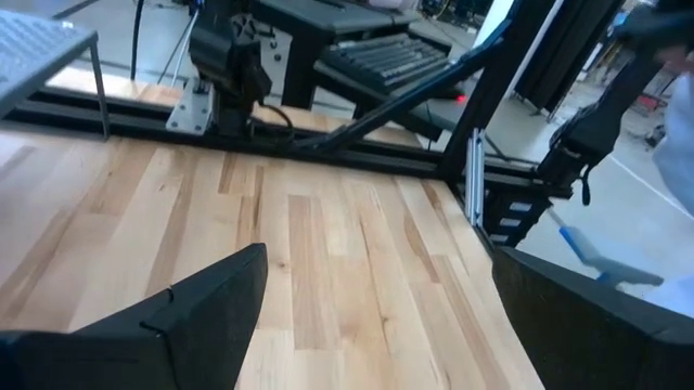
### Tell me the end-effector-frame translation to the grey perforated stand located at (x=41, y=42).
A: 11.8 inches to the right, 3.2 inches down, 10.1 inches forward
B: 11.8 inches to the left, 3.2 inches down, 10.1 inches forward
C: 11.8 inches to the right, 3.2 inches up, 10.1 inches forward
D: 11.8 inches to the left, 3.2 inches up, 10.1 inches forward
D

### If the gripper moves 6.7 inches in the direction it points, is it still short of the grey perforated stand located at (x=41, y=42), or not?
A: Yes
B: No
A

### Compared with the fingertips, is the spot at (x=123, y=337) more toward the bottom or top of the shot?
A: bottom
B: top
A

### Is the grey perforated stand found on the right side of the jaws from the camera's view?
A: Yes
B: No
B

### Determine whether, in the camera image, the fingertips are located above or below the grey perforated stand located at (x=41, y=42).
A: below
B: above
A

